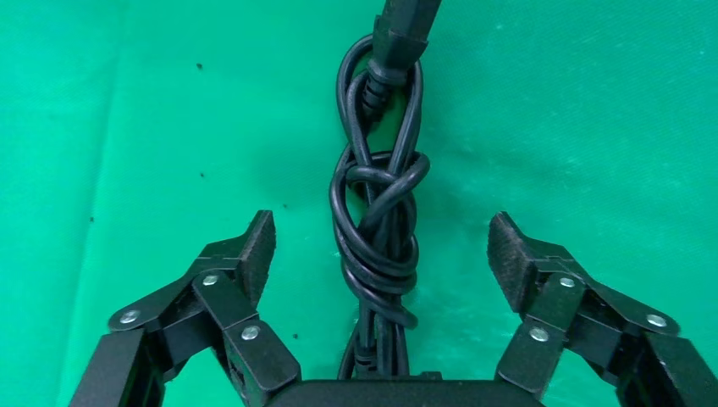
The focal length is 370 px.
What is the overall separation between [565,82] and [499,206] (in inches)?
2.51

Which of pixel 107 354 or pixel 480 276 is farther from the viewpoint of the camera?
pixel 480 276

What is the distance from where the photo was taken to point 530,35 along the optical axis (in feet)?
0.544

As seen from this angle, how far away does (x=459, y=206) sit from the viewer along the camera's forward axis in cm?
18.6

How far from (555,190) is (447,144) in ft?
0.187

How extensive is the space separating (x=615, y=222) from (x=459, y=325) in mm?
93

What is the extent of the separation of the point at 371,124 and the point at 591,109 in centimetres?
10.2

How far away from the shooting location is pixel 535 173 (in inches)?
7.01

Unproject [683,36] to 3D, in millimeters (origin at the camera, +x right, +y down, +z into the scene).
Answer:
(140, -74, 158)

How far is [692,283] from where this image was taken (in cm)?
17.9

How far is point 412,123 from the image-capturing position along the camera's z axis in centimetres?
15.6

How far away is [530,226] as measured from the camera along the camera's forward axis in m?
0.184

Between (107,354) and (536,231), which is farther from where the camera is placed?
(536,231)

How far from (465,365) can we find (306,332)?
0.299 feet

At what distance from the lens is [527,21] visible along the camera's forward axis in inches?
6.49

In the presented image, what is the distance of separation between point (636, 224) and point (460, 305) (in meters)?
0.094

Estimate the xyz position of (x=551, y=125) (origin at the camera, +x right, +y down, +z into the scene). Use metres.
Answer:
(0.090, -0.039, 0.173)

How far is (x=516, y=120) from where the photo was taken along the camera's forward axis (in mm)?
174

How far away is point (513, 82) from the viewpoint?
0.560ft

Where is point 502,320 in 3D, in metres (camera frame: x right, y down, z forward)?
(0.076, 0.060, 0.196)

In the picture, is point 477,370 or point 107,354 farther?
point 477,370
